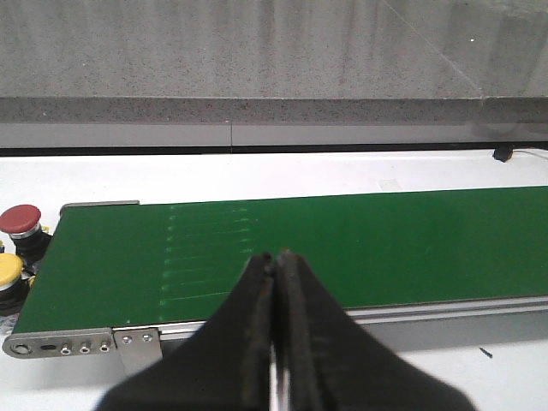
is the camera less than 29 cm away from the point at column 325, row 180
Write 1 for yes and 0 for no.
0
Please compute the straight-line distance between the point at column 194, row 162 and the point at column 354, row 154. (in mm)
247 mm
